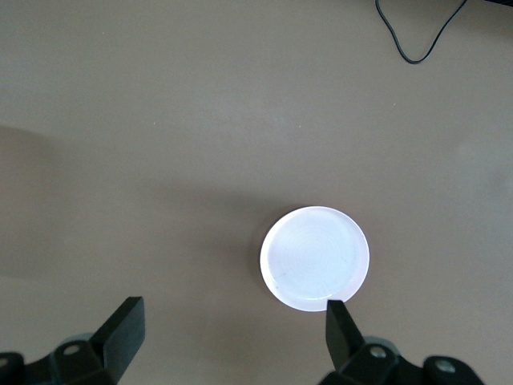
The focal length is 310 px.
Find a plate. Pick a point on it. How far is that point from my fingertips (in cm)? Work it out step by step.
Where the fingertips would meet: pixel (238, 306), depth: about 16.4 cm
Plate: pixel (314, 254), depth: about 53.4 cm
Ahead = object depth - fingertip depth = 53.4 - 16.4 = 37.0 cm
Right of the fingertips: about 10.7 cm
Down from the fingertips: about 4.5 cm
Total distance = sqrt(ahead^2 + right^2 + down^2) = sqrt(37.0^2 + 10.7^2 + 4.5^2) = 38.8 cm
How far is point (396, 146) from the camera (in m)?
0.519
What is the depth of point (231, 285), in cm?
54.8
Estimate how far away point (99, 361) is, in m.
0.108
